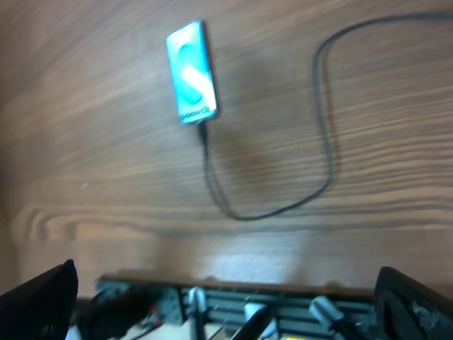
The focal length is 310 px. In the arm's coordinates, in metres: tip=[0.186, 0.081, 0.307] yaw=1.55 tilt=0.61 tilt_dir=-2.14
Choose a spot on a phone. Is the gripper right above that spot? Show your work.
Phone: at (187, 49)
Going straight down, the gripper lands at: (365, 169)
Offset right in the picture ≈ -0.260 m
Offset up in the picture ≈ 0.168 m
Picture right, in the arm's axes = (cos(yaw), sin(yaw)) = (cos(1.55), sin(1.55)) = (0.021, 1.000)
Picture up, in the arm's axes = (-sin(yaw), cos(yaw)) = (-1.000, 0.021)
Move = offset right * picture right + offset up * picture up = -0.260 * (0.021, 1.000) + 0.168 * (-1.000, 0.021) = (-0.173, -0.256) m
New position = tip + move = (0.186, 0.081) + (-0.173, -0.256) = (0.013, -0.175) m
Distance to move = sqrt((-0.173)^2 + (-0.256)^2) = 0.309 m
Lined up (within 0.02 m)? 0.309 >= 0.02, so no
